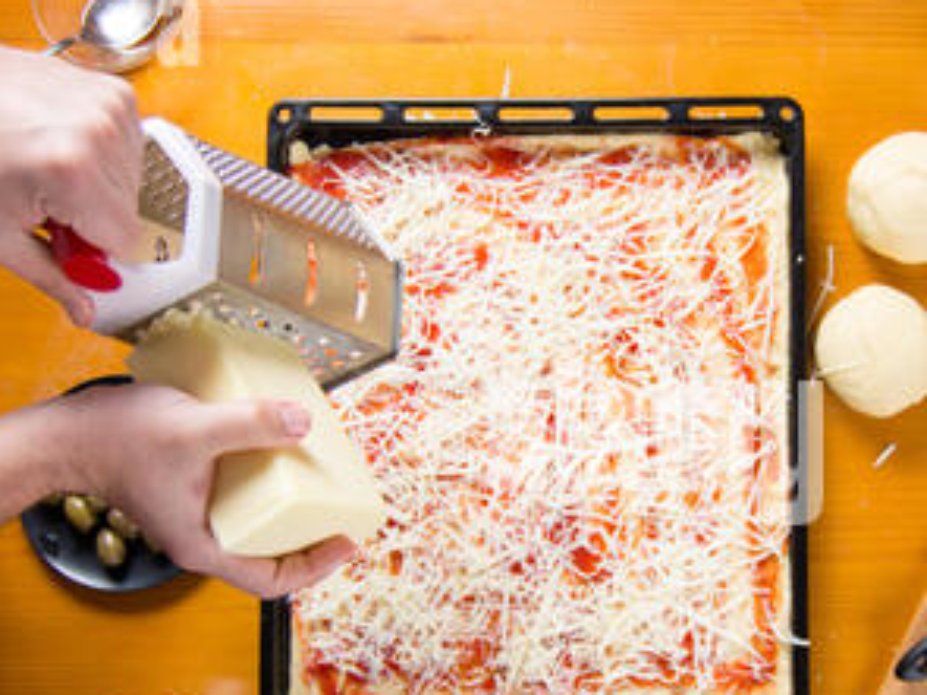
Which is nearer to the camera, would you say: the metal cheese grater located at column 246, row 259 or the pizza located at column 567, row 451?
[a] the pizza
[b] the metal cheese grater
b
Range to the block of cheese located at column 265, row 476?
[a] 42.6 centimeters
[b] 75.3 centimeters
b
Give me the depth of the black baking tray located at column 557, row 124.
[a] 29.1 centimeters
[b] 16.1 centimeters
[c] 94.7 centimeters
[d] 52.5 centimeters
c
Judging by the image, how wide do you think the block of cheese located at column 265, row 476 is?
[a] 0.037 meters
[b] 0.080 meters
b
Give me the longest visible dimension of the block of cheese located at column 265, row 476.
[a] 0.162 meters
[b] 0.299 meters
a
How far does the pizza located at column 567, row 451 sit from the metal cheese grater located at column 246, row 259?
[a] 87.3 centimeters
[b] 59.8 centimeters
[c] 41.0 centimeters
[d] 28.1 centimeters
d
